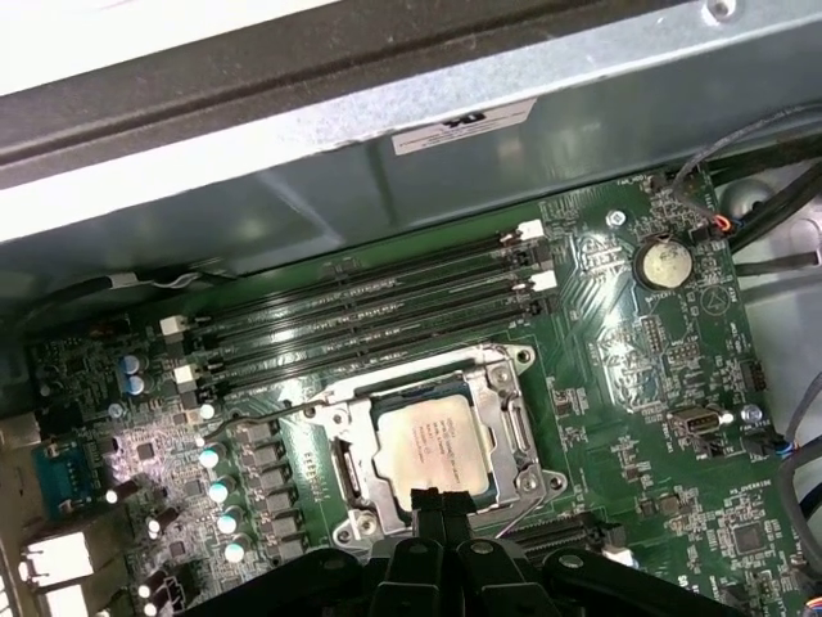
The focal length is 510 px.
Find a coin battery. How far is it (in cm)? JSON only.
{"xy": [664, 262], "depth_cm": 20.8}
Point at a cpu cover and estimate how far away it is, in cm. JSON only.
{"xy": [516, 424], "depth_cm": 21.0}
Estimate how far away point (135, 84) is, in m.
0.066
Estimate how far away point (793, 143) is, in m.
0.226
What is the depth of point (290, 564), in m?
0.102
